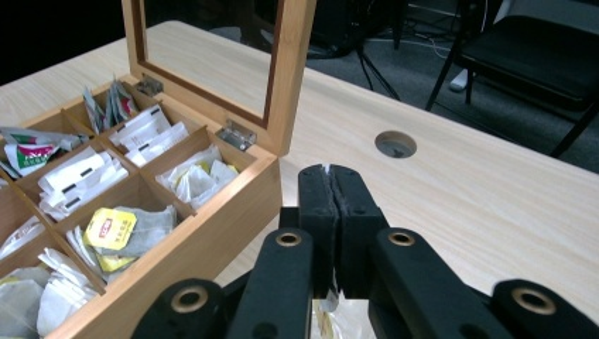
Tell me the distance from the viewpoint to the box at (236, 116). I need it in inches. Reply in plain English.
Relative to the camera, the box at (236, 116) sits at a depth of 10.8 in.

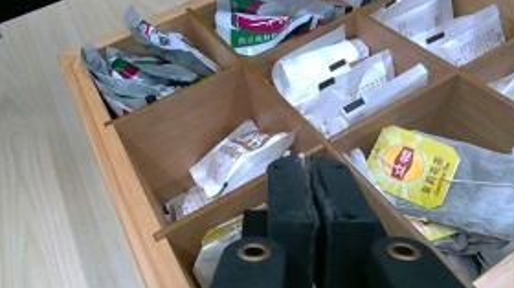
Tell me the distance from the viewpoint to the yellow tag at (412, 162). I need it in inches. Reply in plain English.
Relative to the camera, the yellow tag at (412, 162) sits at a depth of 6.2 in.

